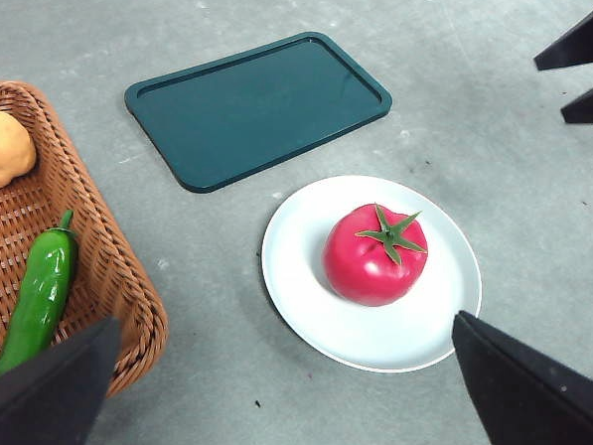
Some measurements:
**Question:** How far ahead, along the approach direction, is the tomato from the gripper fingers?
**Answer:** 19.7 cm

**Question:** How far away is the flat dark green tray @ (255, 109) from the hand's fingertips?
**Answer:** 39.9 cm

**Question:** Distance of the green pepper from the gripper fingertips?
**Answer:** 25.3 cm

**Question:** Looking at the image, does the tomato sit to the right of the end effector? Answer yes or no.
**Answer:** yes

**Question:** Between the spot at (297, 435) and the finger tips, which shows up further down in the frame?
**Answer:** the spot at (297, 435)

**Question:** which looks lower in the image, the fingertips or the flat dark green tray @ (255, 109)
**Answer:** the fingertips

